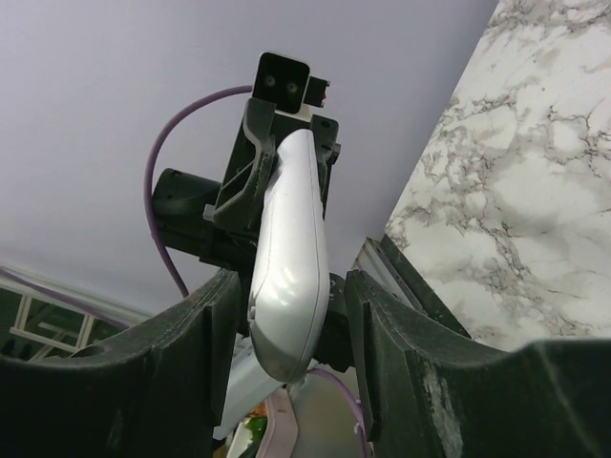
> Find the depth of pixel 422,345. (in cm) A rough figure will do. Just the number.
7
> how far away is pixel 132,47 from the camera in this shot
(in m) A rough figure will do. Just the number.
0.57
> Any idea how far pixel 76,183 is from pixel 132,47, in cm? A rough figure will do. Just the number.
24
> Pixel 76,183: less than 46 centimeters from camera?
No
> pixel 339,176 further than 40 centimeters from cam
Yes
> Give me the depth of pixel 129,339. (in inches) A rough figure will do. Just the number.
3
